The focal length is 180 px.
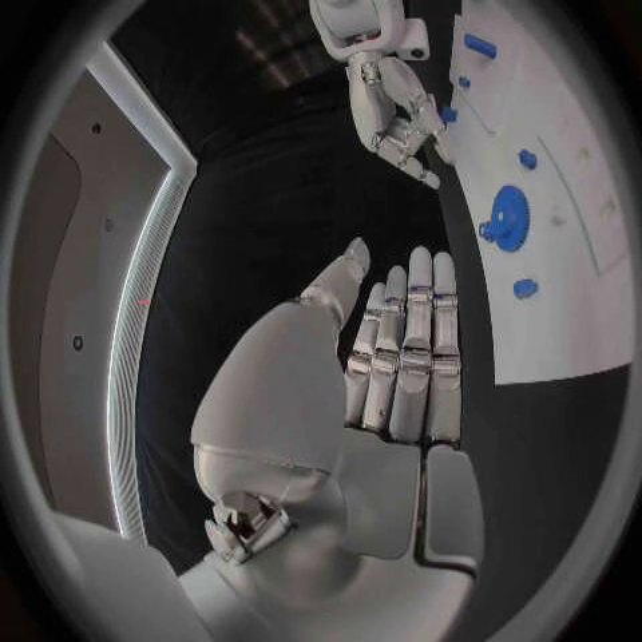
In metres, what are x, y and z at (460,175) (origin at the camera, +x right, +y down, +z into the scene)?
(0.239, -0.199, 0.228)

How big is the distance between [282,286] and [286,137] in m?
1.09

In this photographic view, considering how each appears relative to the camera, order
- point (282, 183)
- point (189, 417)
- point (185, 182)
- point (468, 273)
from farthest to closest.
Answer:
point (185, 182) > point (282, 183) > point (189, 417) > point (468, 273)

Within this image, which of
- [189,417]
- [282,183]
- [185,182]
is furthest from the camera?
[185,182]

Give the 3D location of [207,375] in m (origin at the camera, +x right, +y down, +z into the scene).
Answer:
(-0.583, 0.231, 0.796)

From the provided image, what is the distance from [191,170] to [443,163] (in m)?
2.40

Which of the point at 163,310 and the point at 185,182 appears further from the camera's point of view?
the point at 185,182

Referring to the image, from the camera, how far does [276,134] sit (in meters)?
1.21

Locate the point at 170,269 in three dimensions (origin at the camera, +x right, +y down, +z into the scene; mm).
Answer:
(-1261, -320, 1173)

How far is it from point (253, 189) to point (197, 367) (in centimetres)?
96.8

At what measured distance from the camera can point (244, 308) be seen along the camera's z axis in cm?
83.4

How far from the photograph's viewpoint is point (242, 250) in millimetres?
940

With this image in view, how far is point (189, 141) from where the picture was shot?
1.33 m

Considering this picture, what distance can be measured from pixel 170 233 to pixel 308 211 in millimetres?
1535

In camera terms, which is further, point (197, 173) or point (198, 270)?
point (197, 173)

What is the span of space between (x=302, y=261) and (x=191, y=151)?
207.9 cm

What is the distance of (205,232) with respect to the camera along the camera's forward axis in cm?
112.9

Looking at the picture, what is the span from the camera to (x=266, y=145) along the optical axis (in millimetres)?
1206

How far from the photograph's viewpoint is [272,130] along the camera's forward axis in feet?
4.12

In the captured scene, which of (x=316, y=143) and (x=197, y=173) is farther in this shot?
(x=197, y=173)

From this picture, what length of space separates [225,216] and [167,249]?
801 mm

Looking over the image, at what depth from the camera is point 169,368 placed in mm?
889

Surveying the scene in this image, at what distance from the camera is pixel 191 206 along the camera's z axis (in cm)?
134.4
